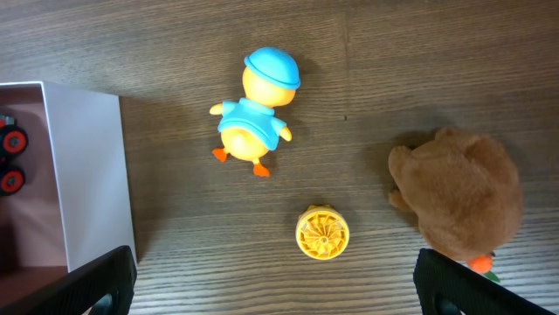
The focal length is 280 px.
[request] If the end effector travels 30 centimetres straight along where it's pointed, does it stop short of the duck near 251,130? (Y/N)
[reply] N
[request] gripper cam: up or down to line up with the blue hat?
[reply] up
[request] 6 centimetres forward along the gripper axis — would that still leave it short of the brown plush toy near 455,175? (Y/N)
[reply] Y
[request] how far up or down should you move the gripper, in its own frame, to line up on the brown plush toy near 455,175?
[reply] down: 2.7 centimetres
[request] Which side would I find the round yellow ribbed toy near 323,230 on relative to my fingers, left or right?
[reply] right
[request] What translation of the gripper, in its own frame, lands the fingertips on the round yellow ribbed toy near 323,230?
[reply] right: 4.4 centimetres / down: 10.5 centimetres / forward: 14.5 centimetres
